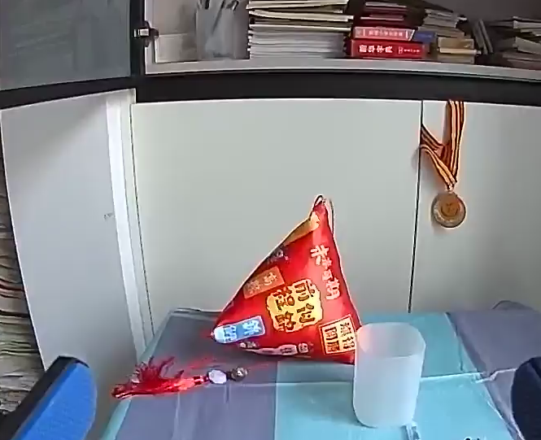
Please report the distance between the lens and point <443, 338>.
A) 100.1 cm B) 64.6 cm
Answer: B
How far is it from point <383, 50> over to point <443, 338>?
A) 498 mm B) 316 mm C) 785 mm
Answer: A
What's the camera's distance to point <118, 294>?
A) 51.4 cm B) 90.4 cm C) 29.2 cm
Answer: B
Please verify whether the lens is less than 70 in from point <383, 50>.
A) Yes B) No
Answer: A
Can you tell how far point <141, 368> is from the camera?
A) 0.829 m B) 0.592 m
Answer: B
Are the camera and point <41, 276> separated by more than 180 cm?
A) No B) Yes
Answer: A
